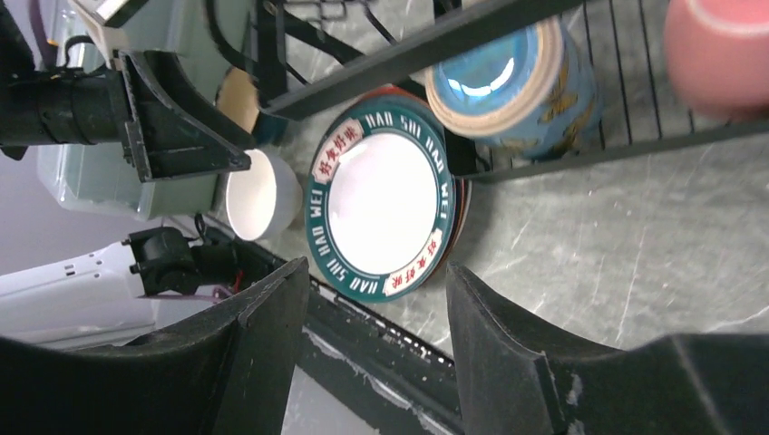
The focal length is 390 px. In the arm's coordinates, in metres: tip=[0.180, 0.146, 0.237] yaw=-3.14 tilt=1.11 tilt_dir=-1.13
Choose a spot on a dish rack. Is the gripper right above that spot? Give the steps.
Dish rack: pixel (649, 126)
Going straight down, the gripper lands at: (566, 254)
Offset right in the picture ≈ 0.062 m
Offset up in the picture ≈ 0.095 m
Picture right, in the arm's axes = (cos(yaw), sin(yaw)) = (cos(-3.14), sin(-3.14)) = (-1.000, -0.002)
Picture up, in the arm's axes = (-sin(yaw), cos(yaw)) = (0.002, -1.000)
Move = offset right × picture right + offset up × picture up = 0.062 × (-1.000, -0.002) + 0.095 × (0.002, -1.000) = (-0.062, -0.095) m
Goal = tip + move = (0.180, 0.146) + (-0.062, -0.095) = (0.118, 0.051) m
Length of the move = √((-0.062)² + (-0.095)²) = 0.113 m
Lined up (within 0.02 m)? 0.113 ≥ 0.02, so no
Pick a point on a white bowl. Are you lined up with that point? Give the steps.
White bowl: pixel (263, 197)
Going straight down, the gripper lands at: (566, 254)
Offset right in the picture ≈ -0.361 m
Offset up in the picture ≈ 0.069 m
Picture right, in the arm's axes = (cos(yaw), sin(yaw)) = (cos(-3.14), sin(-3.14)) = (-1.000, -0.002)
Picture up, in the arm's axes = (-sin(yaw), cos(yaw)) = (0.002, -1.000)
Move = offset right × picture right + offset up × picture up = -0.361 × (-1.000, -0.002) + 0.069 × (0.002, -1.000) = (0.361, -0.068) m
Goal = tip + move = (0.180, 0.146) + (0.361, -0.068) = (0.541, 0.078) m
Length of the move = √(0.361² + (-0.068)²) = 0.367 m
Lined up (within 0.02 m)? 0.367 ≥ 0.02, so no
